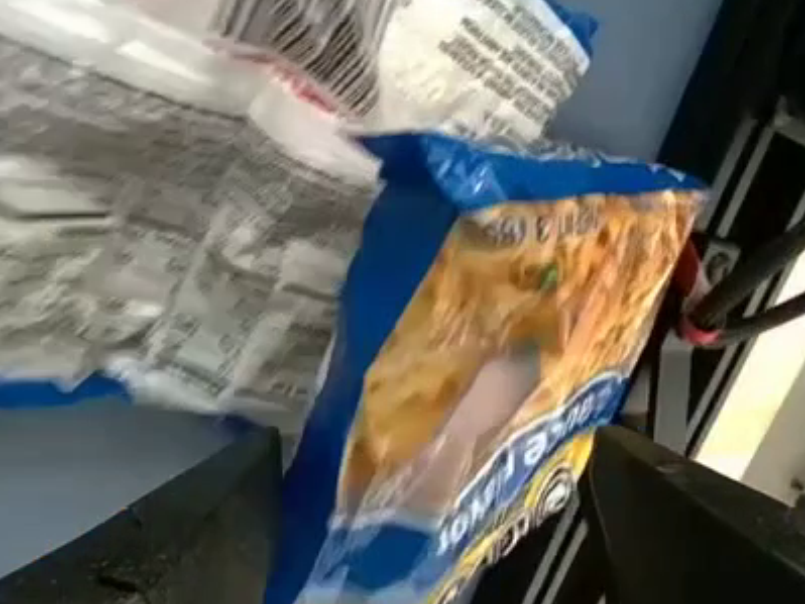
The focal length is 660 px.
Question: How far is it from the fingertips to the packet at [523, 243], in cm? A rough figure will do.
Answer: 4

